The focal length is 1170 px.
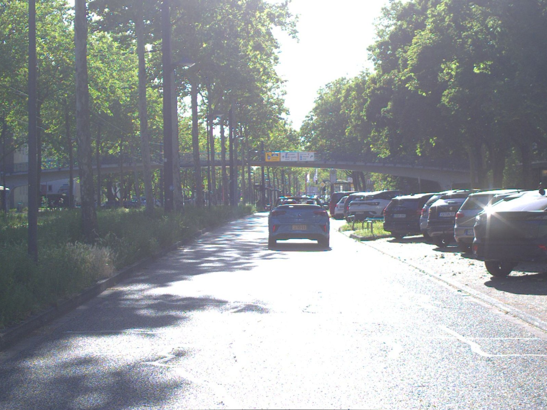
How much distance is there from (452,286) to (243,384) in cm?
1080

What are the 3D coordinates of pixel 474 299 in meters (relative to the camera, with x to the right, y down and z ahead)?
(3.02, 1.40, 17.60)

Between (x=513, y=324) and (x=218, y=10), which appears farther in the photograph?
(x=218, y=10)

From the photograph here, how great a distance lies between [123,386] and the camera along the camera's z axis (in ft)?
30.8

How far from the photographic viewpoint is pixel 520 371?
405 inches

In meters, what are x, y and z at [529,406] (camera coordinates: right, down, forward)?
(1.89, 1.48, 8.67)

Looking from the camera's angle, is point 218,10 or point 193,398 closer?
point 193,398

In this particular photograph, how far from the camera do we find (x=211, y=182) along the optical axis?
60.9m

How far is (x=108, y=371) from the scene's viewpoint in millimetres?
10343

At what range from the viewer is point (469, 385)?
9.66 meters

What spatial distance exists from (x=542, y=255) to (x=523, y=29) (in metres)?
14.7

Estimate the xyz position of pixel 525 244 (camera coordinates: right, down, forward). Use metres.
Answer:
(4.13, 0.64, 19.18)

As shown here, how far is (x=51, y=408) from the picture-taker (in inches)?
338

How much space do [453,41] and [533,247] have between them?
2349 cm

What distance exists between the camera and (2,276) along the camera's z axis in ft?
41.3

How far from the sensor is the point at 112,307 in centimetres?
1598

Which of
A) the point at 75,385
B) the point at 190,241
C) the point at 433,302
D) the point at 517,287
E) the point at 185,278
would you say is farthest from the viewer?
the point at 190,241

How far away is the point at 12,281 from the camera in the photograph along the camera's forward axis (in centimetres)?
1255

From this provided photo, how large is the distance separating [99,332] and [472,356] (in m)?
4.28

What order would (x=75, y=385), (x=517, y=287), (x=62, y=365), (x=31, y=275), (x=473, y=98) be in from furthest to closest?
(x=473, y=98)
(x=517, y=287)
(x=31, y=275)
(x=62, y=365)
(x=75, y=385)

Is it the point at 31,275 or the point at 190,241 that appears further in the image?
the point at 190,241

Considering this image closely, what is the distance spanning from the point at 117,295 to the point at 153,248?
6579 millimetres

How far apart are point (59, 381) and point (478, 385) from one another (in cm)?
344
